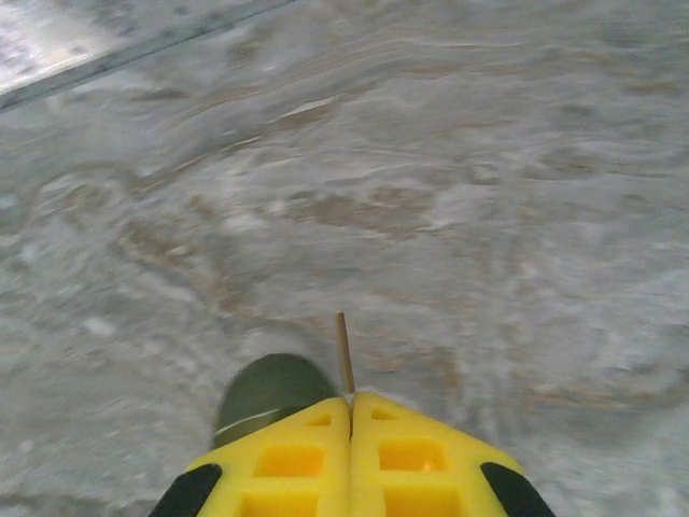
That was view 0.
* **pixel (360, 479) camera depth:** 6.0 cm
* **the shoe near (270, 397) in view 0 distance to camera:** 28.1 cm
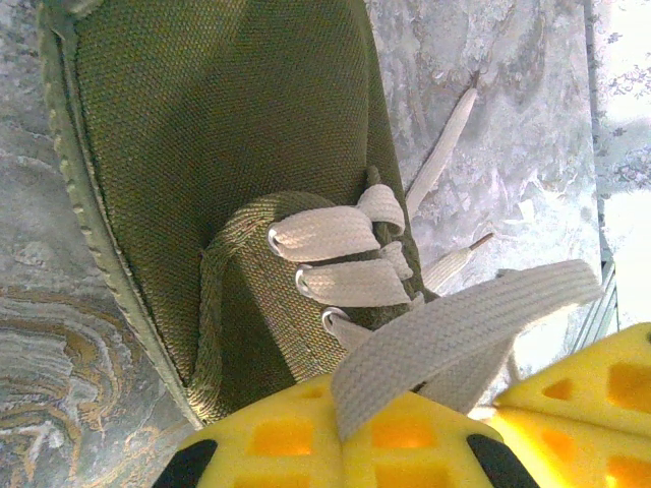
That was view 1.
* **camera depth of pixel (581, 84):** 42.7 cm
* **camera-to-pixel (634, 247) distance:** 56.8 cm
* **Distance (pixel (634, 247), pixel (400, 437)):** 65.6 cm
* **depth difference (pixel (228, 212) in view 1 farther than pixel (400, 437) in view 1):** 3.0 cm
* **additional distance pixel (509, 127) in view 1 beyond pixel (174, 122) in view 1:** 20.7 cm
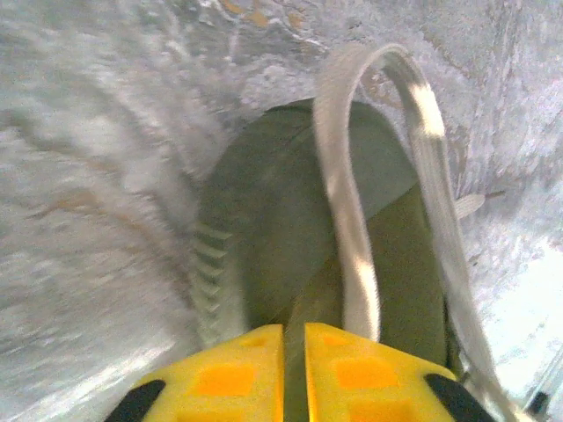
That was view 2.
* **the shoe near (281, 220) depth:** 9.1 cm
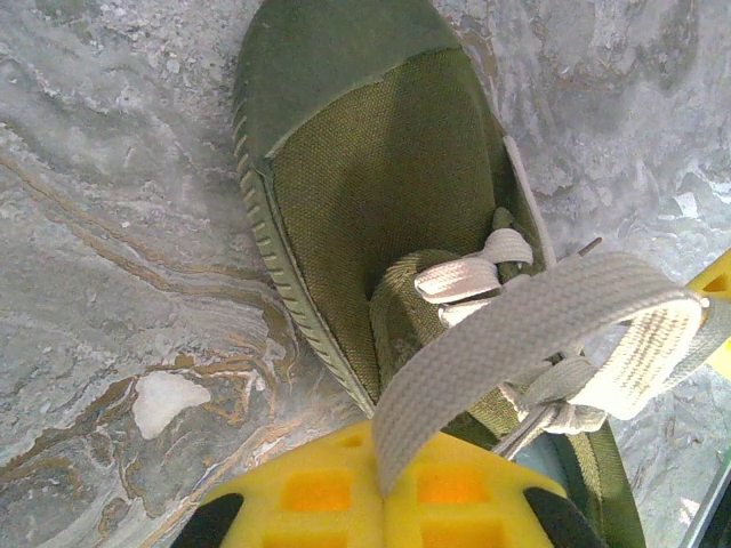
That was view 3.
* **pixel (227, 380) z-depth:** 14.5 cm
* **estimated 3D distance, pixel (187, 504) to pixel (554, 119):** 24.3 cm
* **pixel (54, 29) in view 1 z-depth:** 7.5 cm
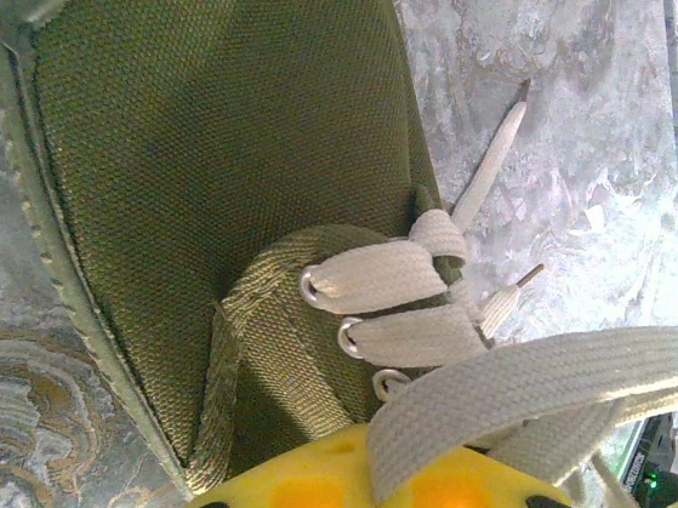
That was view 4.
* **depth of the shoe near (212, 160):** 9.4 cm
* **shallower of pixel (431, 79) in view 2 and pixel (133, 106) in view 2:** pixel (133, 106) in view 2
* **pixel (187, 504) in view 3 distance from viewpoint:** 13.7 cm
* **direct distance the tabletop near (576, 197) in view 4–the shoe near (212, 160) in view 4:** 26.7 cm
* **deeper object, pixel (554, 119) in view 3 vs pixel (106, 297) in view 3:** pixel (554, 119) in view 3
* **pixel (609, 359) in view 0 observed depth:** 27.9 cm
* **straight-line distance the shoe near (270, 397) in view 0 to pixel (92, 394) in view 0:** 17.9 cm
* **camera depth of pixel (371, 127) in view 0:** 35.1 cm
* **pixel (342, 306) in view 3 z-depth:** 13.1 cm
